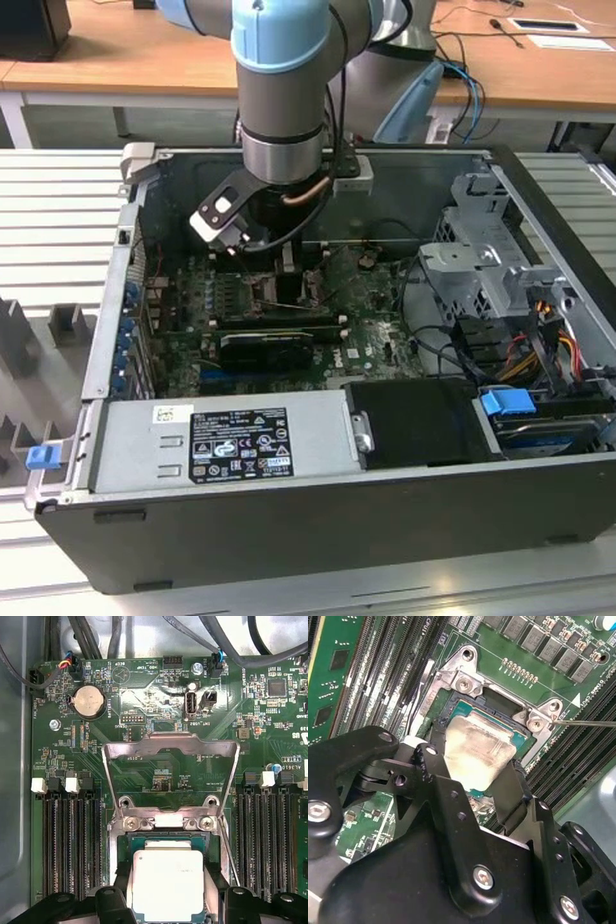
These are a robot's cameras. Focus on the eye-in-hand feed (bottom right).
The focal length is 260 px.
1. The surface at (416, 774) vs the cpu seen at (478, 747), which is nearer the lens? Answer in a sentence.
In the depth comparison of the surface at (416, 774) and the cpu seen at (478, 747), the closer one is the surface at (416, 774).
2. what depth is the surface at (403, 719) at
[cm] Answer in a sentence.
From the viewpoint of this photo, the surface at (403, 719) is 14.4 cm away.
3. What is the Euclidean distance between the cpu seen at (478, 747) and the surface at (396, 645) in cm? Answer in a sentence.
The surface at (396, 645) lies at a distance from the cpu seen at (478, 747) of about 6.7 cm.
